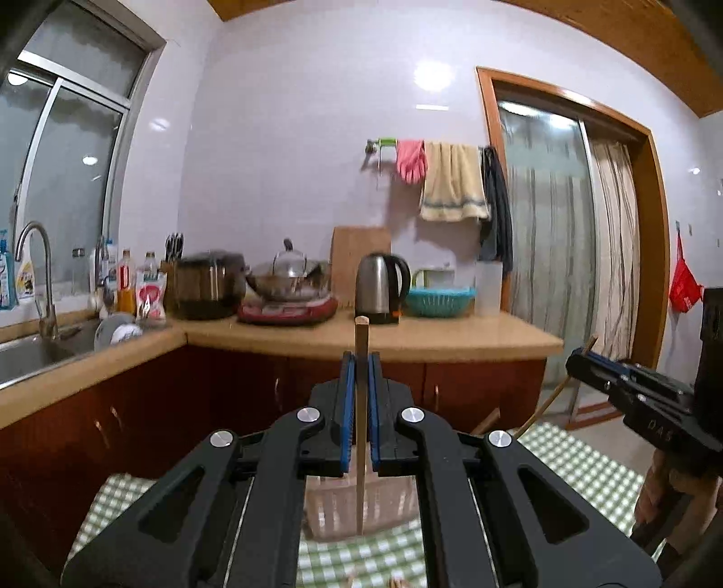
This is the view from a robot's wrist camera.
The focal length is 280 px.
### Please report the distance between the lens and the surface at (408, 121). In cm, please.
114.0 cm

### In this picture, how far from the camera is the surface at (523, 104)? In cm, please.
118.4 cm

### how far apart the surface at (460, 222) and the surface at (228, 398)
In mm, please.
1144 mm

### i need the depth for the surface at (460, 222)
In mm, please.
1166 mm

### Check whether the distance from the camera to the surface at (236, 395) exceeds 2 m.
No

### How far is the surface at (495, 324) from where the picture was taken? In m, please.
0.882 m

